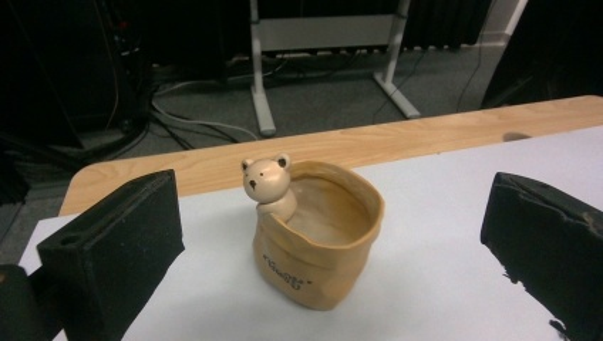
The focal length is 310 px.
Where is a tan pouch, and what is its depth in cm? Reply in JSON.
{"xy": [310, 249], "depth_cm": 17.1}
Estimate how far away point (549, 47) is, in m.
1.159
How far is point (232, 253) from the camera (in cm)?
24.8
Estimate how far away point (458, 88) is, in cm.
183.7
